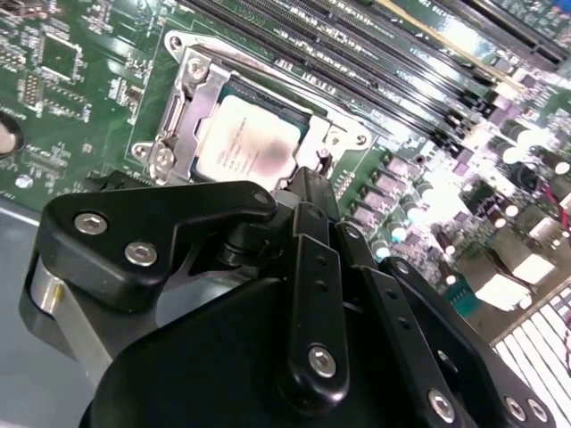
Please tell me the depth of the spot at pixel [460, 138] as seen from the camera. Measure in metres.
0.158
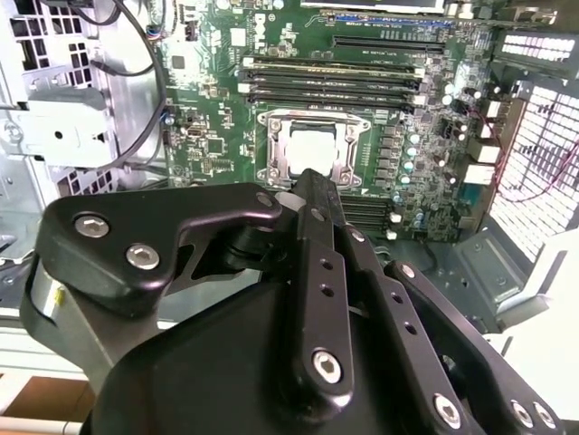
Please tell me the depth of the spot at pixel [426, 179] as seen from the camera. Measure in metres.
0.351
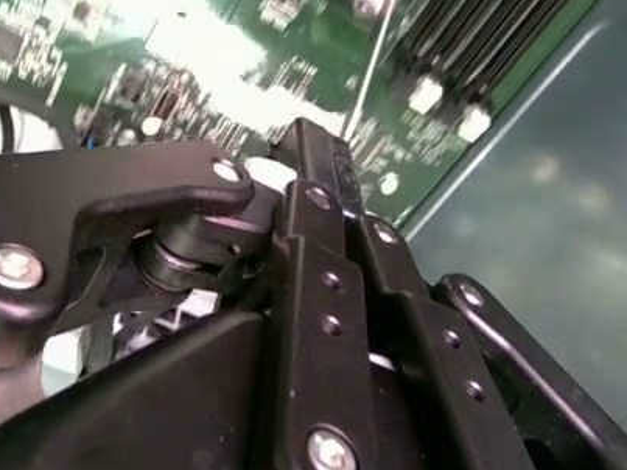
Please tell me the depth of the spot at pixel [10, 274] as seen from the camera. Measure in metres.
0.070
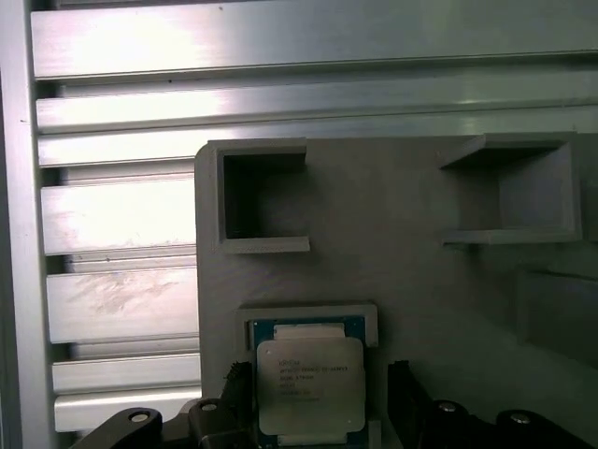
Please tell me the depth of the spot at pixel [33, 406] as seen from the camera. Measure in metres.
0.165
